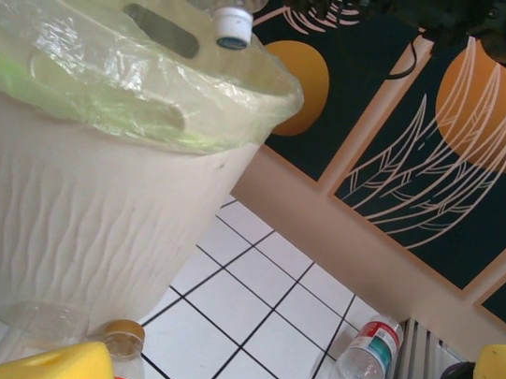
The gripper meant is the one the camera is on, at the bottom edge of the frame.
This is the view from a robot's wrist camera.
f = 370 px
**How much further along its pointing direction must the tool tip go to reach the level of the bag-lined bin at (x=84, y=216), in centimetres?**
17.9

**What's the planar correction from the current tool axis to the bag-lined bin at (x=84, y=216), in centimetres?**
15.4 to the left; 4.3 down

